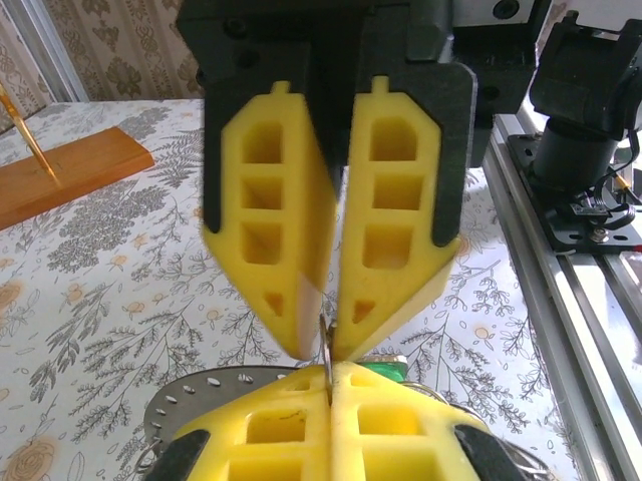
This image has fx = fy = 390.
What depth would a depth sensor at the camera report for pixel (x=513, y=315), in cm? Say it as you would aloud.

Twenty-nine centimetres

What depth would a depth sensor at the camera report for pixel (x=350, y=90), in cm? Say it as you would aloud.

Twelve centimetres

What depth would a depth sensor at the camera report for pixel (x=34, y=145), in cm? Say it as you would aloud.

Forty-four centimetres

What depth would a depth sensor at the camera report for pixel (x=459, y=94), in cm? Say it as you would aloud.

Eight centimetres

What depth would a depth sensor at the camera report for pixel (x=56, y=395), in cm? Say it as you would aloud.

Twenty-six centimetres

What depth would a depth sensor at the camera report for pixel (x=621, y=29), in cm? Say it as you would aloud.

Twenty-eight centimetres

